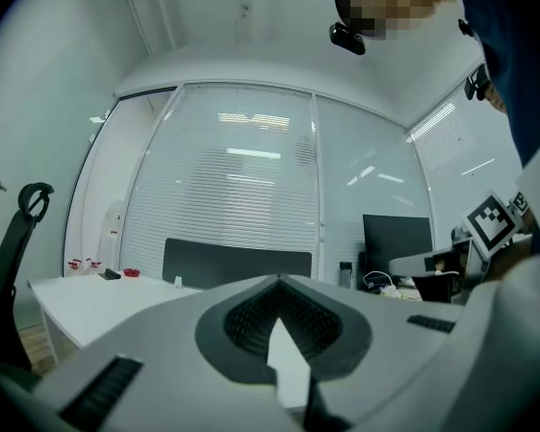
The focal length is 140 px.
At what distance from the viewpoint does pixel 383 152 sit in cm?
101.7

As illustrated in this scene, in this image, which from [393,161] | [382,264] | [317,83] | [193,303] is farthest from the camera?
[317,83]

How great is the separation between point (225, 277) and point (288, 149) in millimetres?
871

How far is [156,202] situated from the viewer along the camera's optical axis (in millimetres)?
761

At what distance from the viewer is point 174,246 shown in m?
0.699

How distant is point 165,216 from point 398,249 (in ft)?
4.535

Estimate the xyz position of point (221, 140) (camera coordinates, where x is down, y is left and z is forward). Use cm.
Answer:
(-50.5, 33.1, 88.5)

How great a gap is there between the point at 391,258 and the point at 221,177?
1102 millimetres

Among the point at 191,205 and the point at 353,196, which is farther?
the point at 353,196

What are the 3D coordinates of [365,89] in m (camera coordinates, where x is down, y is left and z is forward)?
(-1.553, -1.174, 1.205)

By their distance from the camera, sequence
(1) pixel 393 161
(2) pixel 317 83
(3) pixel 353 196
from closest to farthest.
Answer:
(3) pixel 353 196
(1) pixel 393 161
(2) pixel 317 83

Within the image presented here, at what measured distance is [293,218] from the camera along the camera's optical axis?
2.718 ft

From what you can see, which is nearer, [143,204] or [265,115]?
[143,204]

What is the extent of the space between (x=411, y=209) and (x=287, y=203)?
1.123 m

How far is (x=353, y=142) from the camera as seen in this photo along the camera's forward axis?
0.992 metres

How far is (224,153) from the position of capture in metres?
0.868

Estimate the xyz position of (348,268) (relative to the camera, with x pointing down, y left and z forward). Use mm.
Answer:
(301, -435, 725)

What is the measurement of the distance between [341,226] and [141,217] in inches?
48.56

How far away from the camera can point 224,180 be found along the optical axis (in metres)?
0.833

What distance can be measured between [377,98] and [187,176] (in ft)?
7.389

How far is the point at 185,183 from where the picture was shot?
804mm

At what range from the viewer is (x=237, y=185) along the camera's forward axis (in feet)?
2.738
